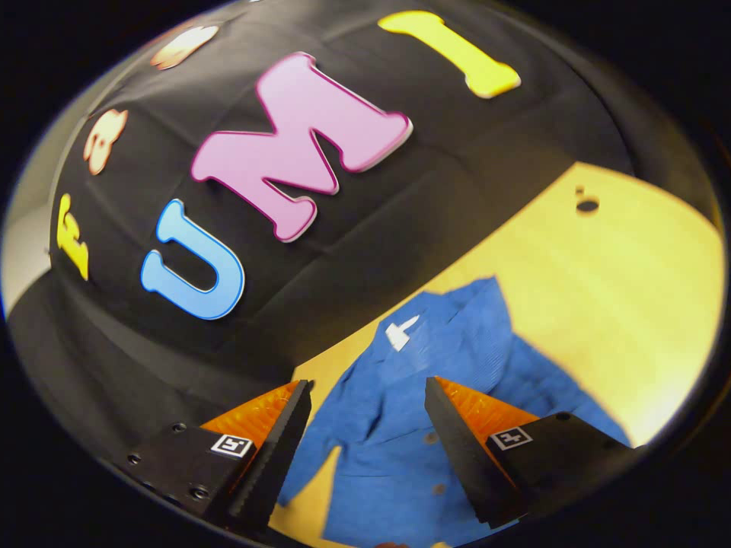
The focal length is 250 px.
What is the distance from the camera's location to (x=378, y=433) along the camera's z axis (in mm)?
318

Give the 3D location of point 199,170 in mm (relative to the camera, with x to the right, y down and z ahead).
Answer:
(-348, -251, 382)

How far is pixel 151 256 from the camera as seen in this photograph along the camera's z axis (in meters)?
0.465

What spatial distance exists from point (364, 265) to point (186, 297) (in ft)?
1.655

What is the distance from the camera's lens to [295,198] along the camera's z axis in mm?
439

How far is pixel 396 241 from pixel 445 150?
0.784ft

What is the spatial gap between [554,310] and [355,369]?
0.420 m

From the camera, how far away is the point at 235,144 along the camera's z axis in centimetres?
36.1

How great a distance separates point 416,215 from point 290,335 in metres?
0.497

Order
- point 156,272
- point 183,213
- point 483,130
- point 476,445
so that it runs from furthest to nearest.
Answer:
point 156,272, point 183,213, point 483,130, point 476,445

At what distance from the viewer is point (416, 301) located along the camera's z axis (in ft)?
1.746

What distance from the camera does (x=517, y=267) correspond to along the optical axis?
15.77 inches

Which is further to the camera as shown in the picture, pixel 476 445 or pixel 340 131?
pixel 340 131

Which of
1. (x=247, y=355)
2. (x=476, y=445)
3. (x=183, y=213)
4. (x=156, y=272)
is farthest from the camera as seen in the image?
(x=247, y=355)

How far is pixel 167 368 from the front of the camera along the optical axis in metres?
0.573

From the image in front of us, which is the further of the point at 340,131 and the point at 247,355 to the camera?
the point at 247,355

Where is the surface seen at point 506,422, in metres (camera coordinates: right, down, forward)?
(0.065, 0.076, 0.077)

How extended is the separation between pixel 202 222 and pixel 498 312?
2.040ft

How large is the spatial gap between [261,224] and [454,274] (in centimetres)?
44.2

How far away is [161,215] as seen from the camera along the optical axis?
1.378 feet

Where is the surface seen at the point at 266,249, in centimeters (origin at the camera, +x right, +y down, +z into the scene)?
(-21.7, -6.3, 50.1)

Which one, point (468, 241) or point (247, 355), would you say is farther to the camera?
point (247, 355)

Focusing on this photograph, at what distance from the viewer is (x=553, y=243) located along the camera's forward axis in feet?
1.190
